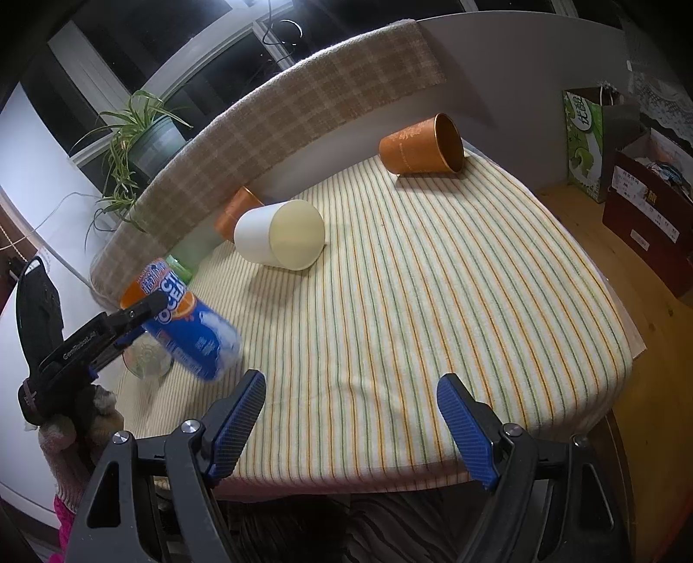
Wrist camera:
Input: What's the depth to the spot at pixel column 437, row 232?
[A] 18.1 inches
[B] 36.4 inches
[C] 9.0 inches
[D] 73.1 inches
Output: C
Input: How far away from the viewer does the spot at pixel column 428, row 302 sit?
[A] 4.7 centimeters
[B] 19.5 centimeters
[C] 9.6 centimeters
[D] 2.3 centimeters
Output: B
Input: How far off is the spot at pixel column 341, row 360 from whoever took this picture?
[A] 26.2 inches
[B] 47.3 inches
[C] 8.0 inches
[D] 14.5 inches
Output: C
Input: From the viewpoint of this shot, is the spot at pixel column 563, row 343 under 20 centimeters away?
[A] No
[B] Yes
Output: B
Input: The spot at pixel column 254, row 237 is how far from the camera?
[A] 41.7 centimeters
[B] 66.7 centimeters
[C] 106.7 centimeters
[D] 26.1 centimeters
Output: D
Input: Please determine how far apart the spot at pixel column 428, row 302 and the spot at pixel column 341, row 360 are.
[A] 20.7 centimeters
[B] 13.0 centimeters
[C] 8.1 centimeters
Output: C
